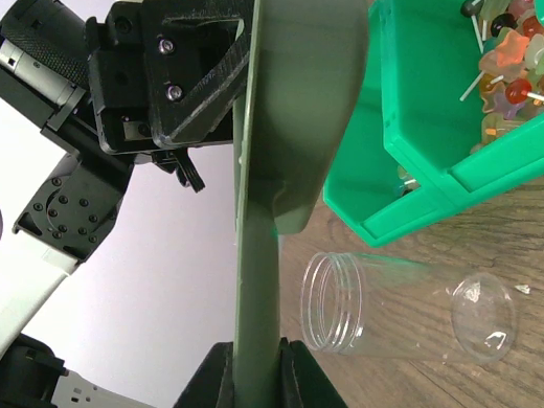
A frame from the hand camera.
The spot at pixel 376,309 vs the spot at pixel 498,295: is the first one farther from the camera?
No.
Please identify which of the spot at pixel 470,265 and the spot at pixel 321,233 is nearest the camera.
The spot at pixel 470,265.
Please tell me the depth of the spot at pixel 204,161 as seen from the camera. (in inches)
31 inches.
I need to know if the spot at pixel 480,67 is closer than 25 inches to the camera.
Yes.
How far does the spot at pixel 104,243 lie from the point of view of this shot in inches?
30 inches.
I'd like to know the distance between the spot at pixel 498,295 and the spot at pixel 321,233. (in inches)
13 inches.
